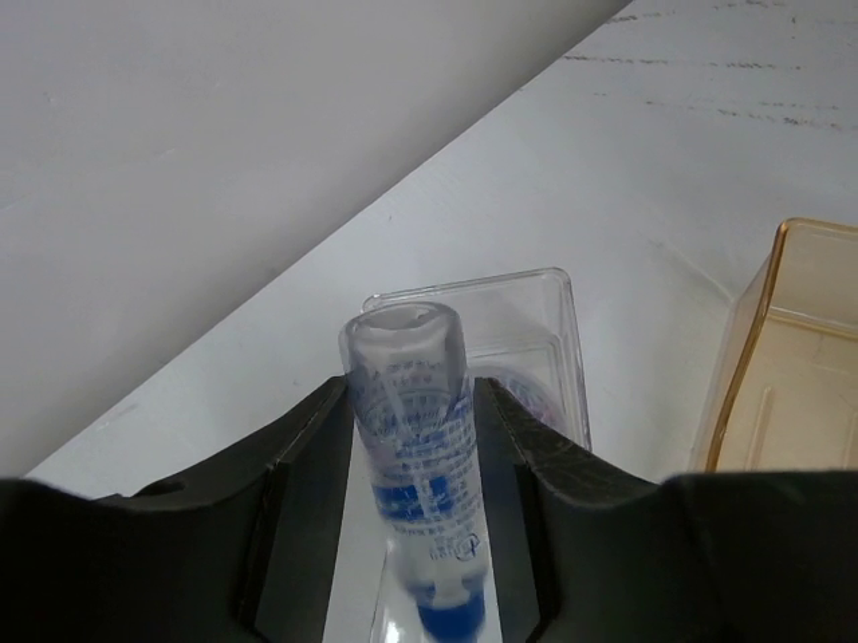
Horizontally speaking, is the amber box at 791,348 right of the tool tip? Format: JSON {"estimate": true}
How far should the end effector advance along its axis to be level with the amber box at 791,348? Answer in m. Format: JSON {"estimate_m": 0.050}
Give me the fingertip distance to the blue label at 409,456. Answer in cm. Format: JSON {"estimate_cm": 2.1}
